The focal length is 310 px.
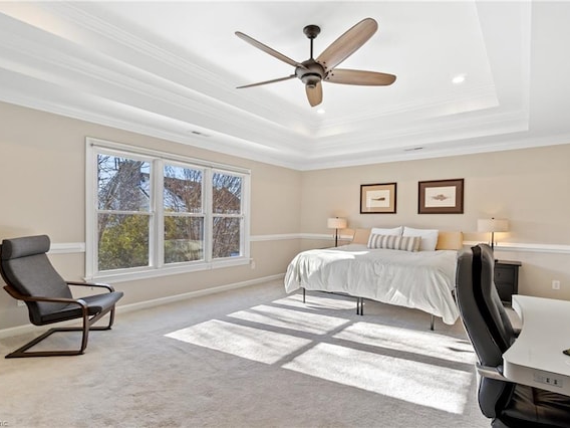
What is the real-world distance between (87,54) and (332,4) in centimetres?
232

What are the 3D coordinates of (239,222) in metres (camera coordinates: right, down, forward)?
(-0.86, 0.16, 5.99)

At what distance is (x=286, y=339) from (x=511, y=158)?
15.0 ft

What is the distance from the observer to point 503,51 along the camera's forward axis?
2.72 m

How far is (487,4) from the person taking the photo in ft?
6.92

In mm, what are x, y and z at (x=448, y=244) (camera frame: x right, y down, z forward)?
(2793, 523, 5303)

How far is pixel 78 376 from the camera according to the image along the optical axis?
100 inches

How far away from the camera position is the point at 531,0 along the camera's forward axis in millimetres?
1728

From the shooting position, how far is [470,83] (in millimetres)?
3951

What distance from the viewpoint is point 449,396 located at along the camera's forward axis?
223 cm

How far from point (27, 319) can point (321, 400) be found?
130 inches

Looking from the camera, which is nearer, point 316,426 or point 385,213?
point 316,426

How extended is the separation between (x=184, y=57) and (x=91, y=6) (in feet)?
3.08

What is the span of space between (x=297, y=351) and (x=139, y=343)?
1591 mm

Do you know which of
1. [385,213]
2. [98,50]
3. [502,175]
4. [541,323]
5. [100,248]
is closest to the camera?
[541,323]

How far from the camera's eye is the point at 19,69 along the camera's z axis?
2935 mm

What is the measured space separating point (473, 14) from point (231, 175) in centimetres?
422

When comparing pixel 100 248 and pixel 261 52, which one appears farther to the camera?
pixel 100 248

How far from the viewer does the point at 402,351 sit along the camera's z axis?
3.01m

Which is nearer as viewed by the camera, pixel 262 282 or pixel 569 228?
pixel 569 228

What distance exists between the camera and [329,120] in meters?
5.53

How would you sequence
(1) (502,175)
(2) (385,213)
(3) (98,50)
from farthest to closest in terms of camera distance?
(2) (385,213) > (1) (502,175) > (3) (98,50)

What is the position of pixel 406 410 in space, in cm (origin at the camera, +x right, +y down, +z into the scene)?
(82, 131, 208)
